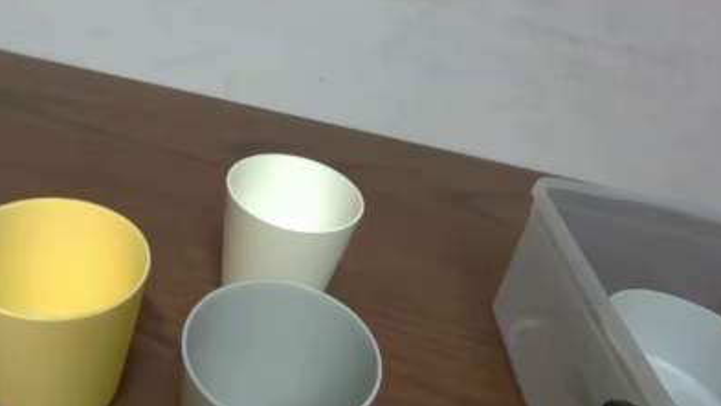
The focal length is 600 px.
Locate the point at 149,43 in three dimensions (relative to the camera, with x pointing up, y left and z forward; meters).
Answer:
(0.152, 0.201, 0.552)

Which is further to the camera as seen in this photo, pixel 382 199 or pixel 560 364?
pixel 382 199

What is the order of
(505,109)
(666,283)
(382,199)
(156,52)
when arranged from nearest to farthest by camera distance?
(666,283) → (382,199) → (156,52) → (505,109)

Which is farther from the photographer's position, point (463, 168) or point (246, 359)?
point (463, 168)

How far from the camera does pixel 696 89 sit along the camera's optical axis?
0.61 m

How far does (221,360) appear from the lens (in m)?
0.26

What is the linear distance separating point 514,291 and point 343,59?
28.8 cm

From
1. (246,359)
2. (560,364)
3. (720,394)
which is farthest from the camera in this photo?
(720,394)

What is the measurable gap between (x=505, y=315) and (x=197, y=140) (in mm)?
288

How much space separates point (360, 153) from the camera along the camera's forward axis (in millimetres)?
571

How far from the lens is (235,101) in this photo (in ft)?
1.93

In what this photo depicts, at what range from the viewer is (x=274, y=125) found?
1.869 feet

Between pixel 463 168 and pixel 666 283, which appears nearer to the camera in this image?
pixel 666 283

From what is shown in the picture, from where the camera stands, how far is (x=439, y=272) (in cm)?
44.3

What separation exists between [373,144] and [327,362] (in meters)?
0.37

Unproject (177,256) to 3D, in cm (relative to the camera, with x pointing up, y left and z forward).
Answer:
(-3.4, 11.9, 37.3)

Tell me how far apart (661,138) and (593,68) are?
0.11 meters

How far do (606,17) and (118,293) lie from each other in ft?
1.62

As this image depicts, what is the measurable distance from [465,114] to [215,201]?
283 millimetres

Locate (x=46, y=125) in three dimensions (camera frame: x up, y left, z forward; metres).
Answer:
(0.063, 0.254, 0.460)

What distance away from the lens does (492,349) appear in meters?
0.39

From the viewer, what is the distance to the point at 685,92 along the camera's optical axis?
60.8 cm

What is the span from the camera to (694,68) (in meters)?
0.60
